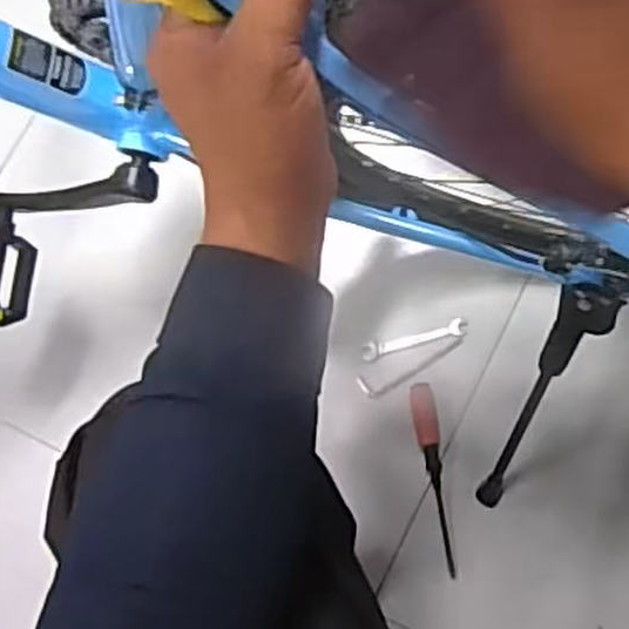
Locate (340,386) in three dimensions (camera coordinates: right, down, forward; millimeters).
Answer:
(29, 78, 956)

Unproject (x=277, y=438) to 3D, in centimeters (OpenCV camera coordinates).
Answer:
(-1.7, 5.8, 41.4)

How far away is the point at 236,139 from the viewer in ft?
1.229

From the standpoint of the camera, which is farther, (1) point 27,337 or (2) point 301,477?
(1) point 27,337

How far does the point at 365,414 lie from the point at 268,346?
0.544 metres

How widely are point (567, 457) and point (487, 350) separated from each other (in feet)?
0.466

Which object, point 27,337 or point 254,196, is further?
point 27,337

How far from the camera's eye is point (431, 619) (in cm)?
88.6

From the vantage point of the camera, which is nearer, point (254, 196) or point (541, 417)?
point (254, 196)

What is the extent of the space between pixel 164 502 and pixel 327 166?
0.169m

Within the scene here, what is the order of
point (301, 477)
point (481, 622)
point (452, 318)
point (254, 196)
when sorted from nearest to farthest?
point (254, 196)
point (301, 477)
point (481, 622)
point (452, 318)

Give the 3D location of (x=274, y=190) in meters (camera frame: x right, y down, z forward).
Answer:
(-0.017, -0.052, 0.381)

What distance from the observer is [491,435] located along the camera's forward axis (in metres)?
0.932

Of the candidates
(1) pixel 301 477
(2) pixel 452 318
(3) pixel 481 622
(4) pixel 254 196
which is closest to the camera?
(4) pixel 254 196

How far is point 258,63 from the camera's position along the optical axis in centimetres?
36.6

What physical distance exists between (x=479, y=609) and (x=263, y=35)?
2.265 feet

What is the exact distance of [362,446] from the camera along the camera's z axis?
93.6 centimetres

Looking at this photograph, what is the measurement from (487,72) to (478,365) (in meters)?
0.664

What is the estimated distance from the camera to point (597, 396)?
3.019ft

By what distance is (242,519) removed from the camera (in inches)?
15.89

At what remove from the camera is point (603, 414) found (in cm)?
91.8

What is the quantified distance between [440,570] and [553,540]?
0.400 feet

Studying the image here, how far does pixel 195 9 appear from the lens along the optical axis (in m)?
0.380
